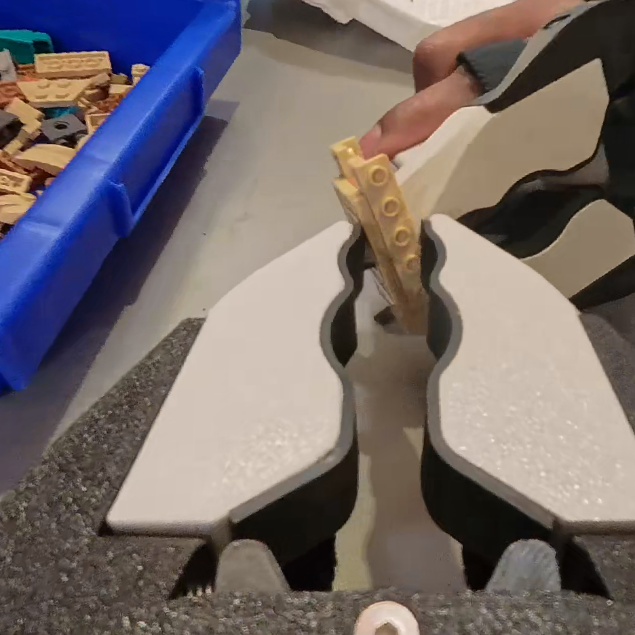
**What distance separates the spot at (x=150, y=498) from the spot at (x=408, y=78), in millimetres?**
326

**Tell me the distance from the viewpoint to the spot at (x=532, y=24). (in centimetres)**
18.0

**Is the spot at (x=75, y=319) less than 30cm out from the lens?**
Yes.

